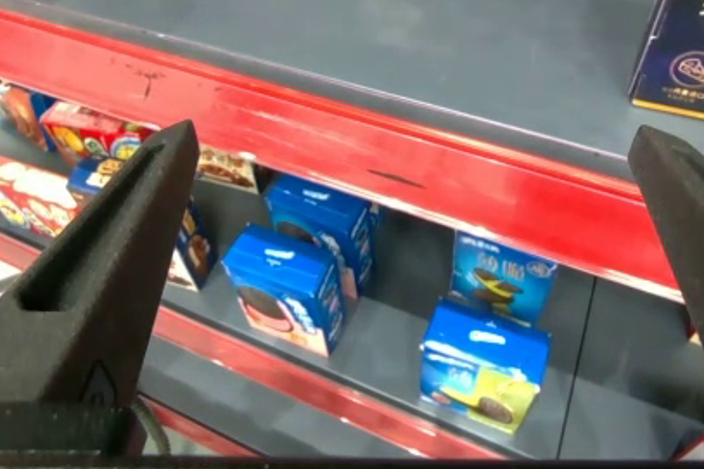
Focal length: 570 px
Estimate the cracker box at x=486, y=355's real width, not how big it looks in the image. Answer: 9.6 centimetres
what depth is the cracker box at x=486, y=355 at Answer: 45.9 centimetres
